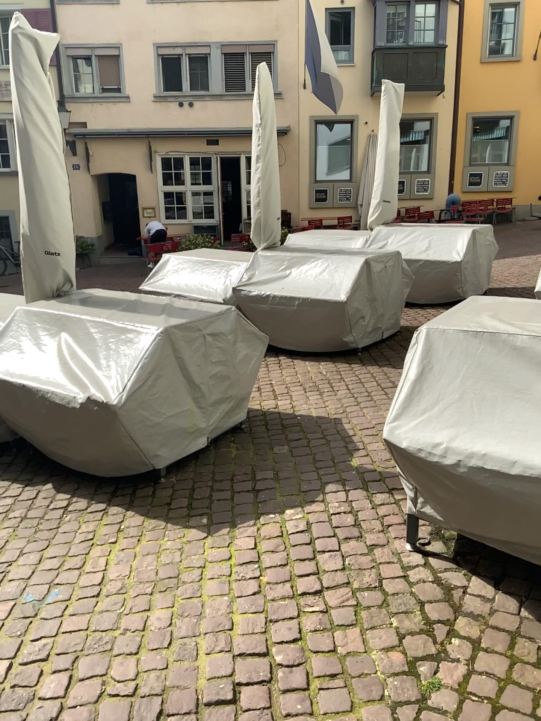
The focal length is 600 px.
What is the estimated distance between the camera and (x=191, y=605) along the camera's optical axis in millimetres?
2285

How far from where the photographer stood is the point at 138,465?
3.30 meters

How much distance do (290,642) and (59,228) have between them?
2.86 meters

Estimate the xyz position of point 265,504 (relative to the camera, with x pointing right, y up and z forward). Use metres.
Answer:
(-0.02, -0.76, 3.00)

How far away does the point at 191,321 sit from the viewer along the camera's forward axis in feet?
11.3

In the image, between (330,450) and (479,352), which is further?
(330,450)

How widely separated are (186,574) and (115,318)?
1583 millimetres

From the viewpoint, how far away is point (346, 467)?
3.30 metres

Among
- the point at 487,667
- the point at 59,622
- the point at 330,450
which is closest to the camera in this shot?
the point at 487,667

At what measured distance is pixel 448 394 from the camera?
84.6 inches

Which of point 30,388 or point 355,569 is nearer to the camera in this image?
point 355,569

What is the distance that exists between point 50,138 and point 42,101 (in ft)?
0.71

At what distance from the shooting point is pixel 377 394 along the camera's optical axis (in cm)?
441

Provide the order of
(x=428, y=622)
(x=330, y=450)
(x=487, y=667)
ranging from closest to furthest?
1. (x=487, y=667)
2. (x=428, y=622)
3. (x=330, y=450)

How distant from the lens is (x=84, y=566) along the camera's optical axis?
2.64 m

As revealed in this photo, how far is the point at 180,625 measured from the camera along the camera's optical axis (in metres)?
2.19

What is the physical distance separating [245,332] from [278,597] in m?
1.89

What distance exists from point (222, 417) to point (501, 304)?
189cm

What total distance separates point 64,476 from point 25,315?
1.03m

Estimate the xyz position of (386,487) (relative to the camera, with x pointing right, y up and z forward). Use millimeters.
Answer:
(590, -681, 3045)

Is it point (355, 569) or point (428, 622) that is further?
point (355, 569)

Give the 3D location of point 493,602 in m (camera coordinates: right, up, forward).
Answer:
(0.80, -0.90, 2.16)

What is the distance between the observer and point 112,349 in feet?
10.9
